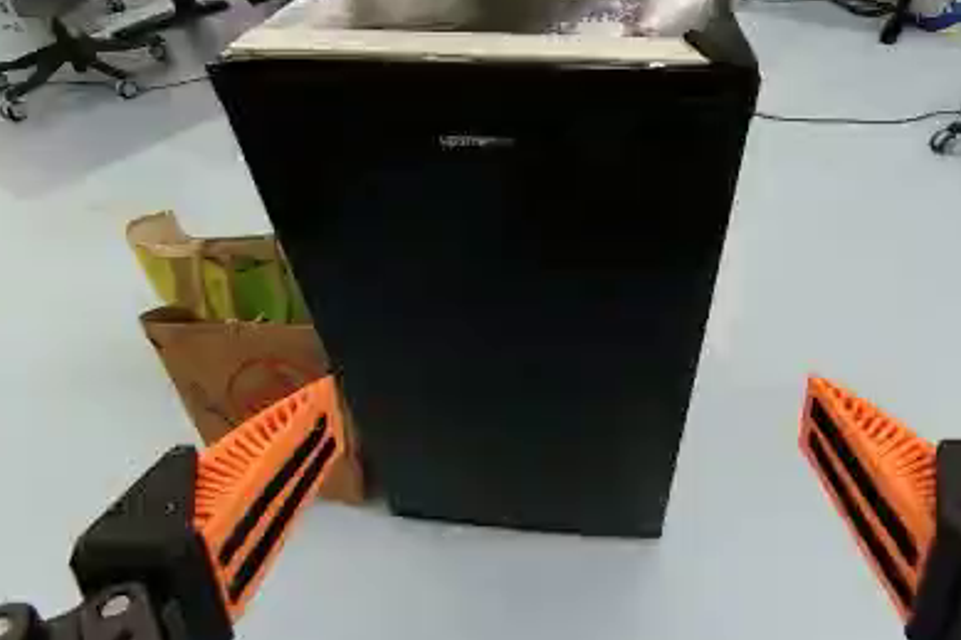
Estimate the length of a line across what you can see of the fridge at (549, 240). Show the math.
Physical size ≈ 44.0 cm
Endpoints: (280, 240), (725, 240)
Size in the image = 725 - 280 = 445 px
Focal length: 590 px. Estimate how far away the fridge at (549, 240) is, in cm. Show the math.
Depth = focal length · physical size / size in the image = 590 · 44.0 / 445 = 58.3 cm
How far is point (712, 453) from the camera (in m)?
1.06
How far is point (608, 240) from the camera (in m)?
0.56
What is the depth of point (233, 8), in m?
3.14
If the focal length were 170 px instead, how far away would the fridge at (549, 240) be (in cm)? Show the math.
Depth = focal length · physical size / size in the image = 170 · 44.0 / 445 = 16.8 cm
